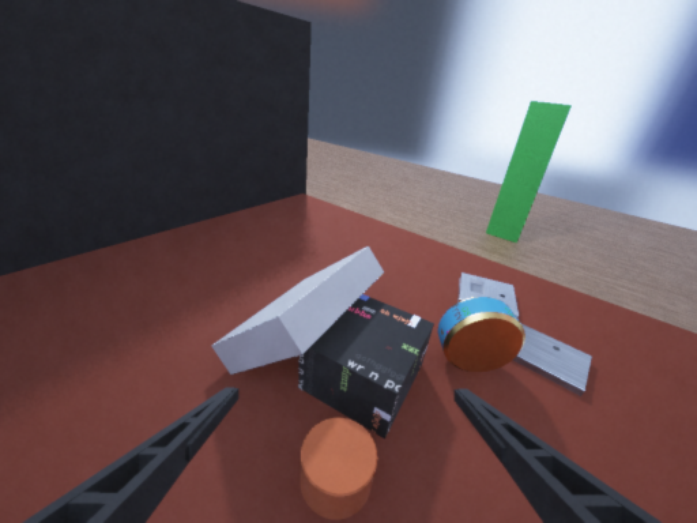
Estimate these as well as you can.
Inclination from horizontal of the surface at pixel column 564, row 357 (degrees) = 2
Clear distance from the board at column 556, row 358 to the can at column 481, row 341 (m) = 0.014
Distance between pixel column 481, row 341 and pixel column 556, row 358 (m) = 0.121
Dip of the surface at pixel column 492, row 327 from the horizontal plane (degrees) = 90
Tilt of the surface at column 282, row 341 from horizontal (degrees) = 90
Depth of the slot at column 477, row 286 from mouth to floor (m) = 0.007
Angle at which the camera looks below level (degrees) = 29
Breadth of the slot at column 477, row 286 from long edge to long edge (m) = 0.021
